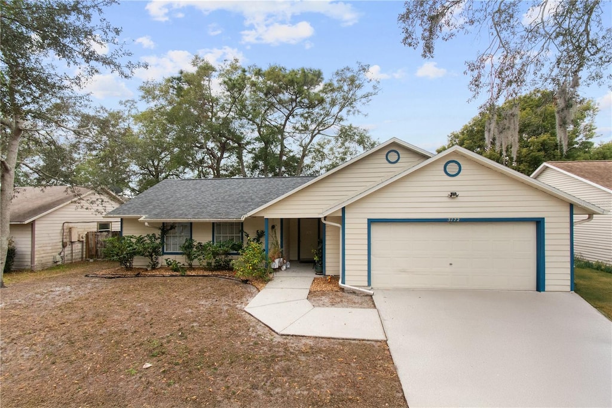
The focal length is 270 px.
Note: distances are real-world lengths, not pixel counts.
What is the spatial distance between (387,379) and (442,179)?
548 centimetres

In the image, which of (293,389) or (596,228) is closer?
(293,389)

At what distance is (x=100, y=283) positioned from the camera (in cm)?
902

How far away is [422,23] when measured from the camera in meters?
6.20

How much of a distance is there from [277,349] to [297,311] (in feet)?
5.54

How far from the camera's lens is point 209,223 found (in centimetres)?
1078

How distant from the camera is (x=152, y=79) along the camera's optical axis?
2333 cm

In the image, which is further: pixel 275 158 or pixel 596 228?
pixel 275 158

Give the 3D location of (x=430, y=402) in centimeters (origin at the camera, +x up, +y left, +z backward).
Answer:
(-230, -144, -317)

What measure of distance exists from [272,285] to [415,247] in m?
4.30

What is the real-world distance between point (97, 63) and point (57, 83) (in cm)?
139

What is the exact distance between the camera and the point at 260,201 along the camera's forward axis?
1118 cm

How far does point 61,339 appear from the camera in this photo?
491 cm

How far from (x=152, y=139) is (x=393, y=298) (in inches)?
845

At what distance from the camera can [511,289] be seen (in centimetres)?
721

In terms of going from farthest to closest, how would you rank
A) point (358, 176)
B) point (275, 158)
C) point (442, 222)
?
point (275, 158) > point (358, 176) > point (442, 222)

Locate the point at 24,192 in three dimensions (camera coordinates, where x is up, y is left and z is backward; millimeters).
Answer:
(644, 15538, -15086)

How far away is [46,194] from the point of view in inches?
568

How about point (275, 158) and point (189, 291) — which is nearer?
point (189, 291)

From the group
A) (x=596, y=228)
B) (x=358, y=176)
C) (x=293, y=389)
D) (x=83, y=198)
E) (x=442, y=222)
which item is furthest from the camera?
(x=83, y=198)

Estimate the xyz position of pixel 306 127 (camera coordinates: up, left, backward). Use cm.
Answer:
(693, -3, -2462)

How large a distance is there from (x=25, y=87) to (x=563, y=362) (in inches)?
567

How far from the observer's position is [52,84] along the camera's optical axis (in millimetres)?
8734
